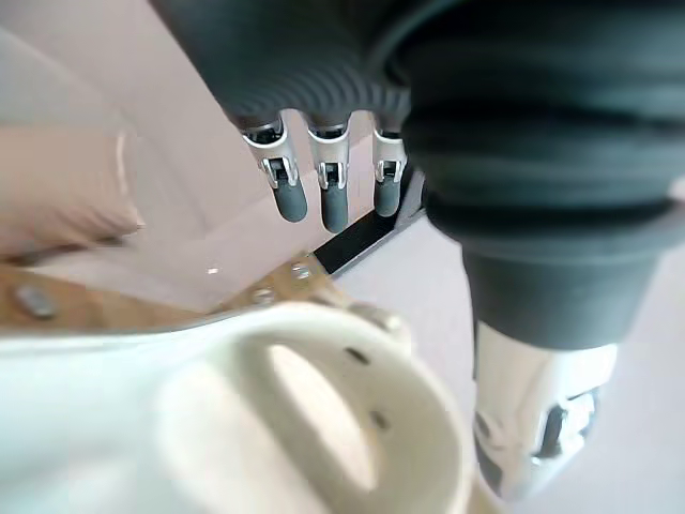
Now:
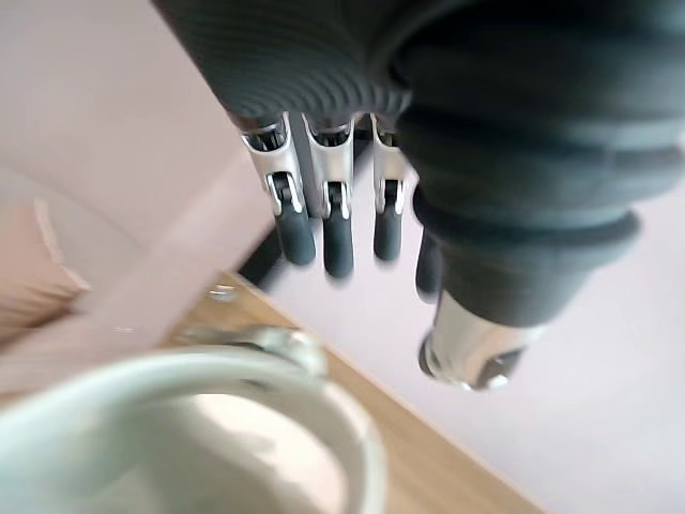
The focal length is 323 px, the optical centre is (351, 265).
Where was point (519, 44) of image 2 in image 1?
on the gripper
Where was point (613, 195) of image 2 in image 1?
on the gripper
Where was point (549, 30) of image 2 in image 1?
on the gripper
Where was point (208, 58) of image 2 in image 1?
on the gripper
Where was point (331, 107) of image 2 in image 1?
on the gripper
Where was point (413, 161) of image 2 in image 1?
on the gripper
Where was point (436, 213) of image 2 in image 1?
on the gripper
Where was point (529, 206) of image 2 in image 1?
on the gripper
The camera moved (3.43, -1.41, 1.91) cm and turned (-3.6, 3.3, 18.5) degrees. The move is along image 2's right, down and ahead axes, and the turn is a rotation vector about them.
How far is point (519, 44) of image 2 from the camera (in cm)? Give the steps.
In image 1: it moves with the camera, so can't triangulate
Estimated depth: about 4.0 cm
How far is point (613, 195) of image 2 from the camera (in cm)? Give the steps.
In image 1: it moves with the camera, so can't triangulate
Estimated depth: about 4.8 cm
